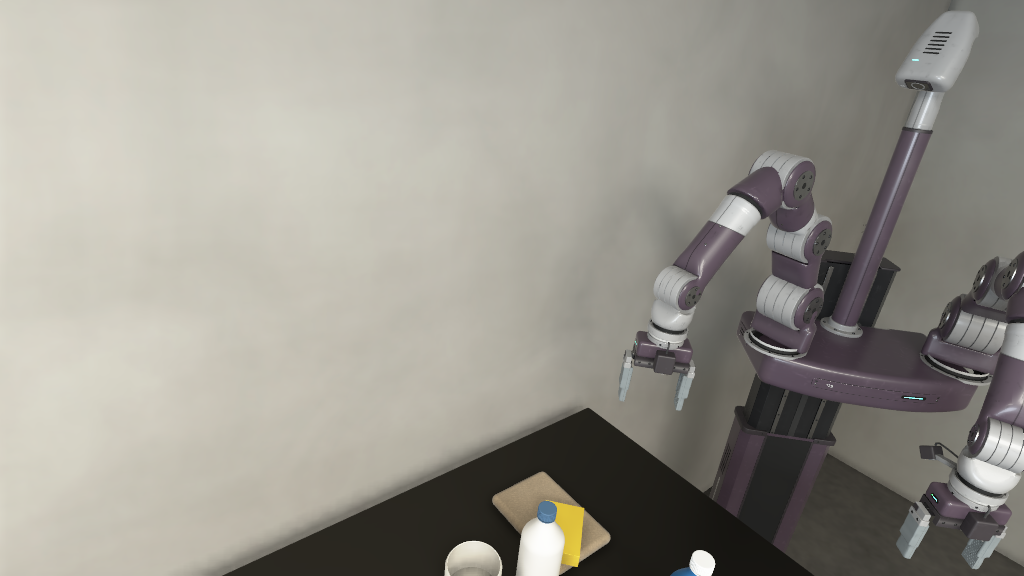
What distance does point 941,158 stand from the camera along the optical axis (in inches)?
87.86

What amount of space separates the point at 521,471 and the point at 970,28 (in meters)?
1.24

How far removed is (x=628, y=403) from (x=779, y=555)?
67.5 centimetres

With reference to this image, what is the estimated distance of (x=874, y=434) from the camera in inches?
103.97

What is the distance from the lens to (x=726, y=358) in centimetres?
208.6

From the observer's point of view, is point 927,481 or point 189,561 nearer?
point 189,561

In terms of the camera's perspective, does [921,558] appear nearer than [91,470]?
No

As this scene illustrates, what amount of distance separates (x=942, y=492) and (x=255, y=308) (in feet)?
3.64

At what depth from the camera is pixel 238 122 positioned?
2.467 feet

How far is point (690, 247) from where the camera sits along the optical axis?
36.31 inches

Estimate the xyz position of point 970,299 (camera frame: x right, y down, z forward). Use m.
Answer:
(0.888, 0.022, 1.056)

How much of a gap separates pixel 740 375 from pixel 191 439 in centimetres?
199.4

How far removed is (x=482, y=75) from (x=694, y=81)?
634 mm

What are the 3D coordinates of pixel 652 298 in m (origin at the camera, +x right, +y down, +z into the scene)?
(0.410, 0.031, 1.592)

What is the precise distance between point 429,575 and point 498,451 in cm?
36.4

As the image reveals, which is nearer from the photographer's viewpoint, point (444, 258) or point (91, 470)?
point (91, 470)

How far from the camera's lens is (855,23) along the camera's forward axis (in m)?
1.72

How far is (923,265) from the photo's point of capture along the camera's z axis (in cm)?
235.1

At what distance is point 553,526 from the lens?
0.93 m

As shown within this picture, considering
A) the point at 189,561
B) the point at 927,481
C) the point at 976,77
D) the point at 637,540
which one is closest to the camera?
the point at 189,561

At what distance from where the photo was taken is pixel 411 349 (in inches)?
43.27

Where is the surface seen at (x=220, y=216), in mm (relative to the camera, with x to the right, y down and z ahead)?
(-419, -103, 783)

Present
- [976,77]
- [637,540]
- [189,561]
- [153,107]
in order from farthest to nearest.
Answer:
[976,77]
[637,540]
[189,561]
[153,107]
